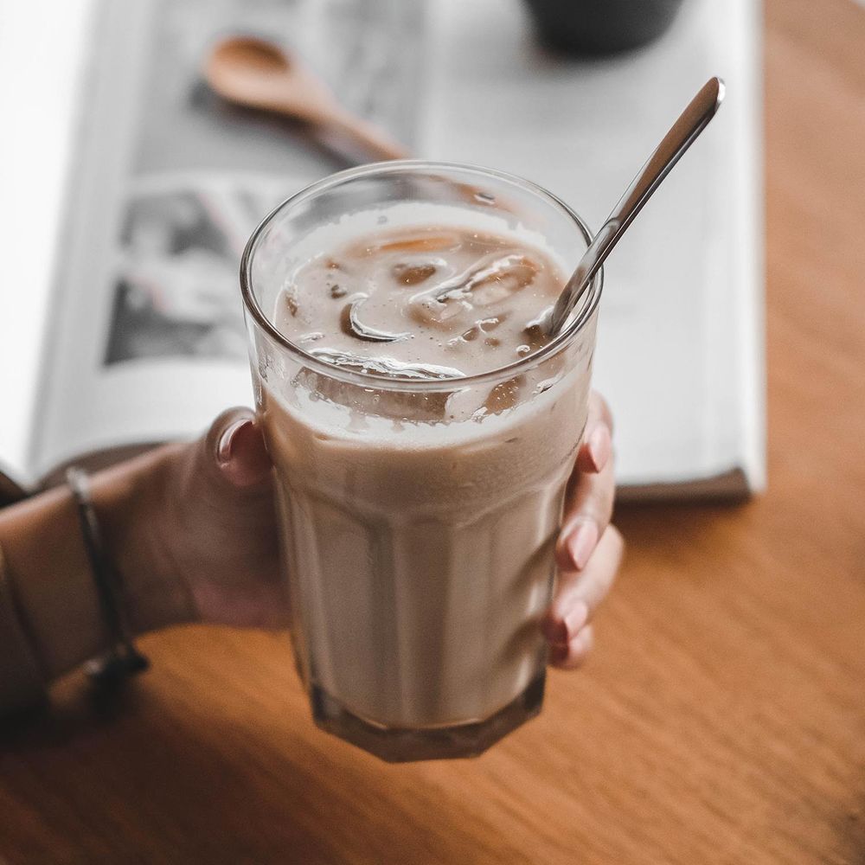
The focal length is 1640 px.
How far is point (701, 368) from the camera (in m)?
0.543
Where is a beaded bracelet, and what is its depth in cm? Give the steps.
Pixel: (105, 591)
Endpoints: (78, 468), (123, 679)
Span in pixels = √((123 − 78)² + (679 − 468)²) = 216 px
Actual span ≈ 6.2 cm
Depth = focal length × actual span ÷ span in pixels = 1640 × 6.2 ÷ 216 = 47.1 cm
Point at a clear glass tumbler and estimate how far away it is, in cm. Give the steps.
Pixel: (418, 481)
Endpoints: (409, 165), (426, 758)
Span in pixels = √((426 − 409)² + (758 − 165)²) = 593 px
Actual span ≈ 14.6 cm
Depth = focal length × actual span ÷ span in pixels = 1640 × 14.6 ÷ 593 = 40.4 cm
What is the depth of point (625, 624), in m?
0.483
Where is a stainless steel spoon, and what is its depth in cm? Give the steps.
Pixel: (637, 197)
Endpoints: (546, 329), (720, 80)
Span in pixels = √((720 − 546)² + (329 − 80)²) = 304 px
Actual span ≈ 6.7 cm
Depth = focal length × actual span ÷ span in pixels = 1640 × 6.7 ÷ 304 = 36.1 cm
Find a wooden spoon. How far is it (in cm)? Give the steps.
Pixel: (287, 92)
Endpoints: (211, 50), (406, 154)
Span in pixels = √((406 − 211)² + (154 − 50)²) = 221 px
Actual span ≈ 8.7 cm
Depth = focal length × actual span ÷ span in pixels = 1640 × 8.7 ÷ 221 = 64.6 cm
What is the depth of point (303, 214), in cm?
40.4
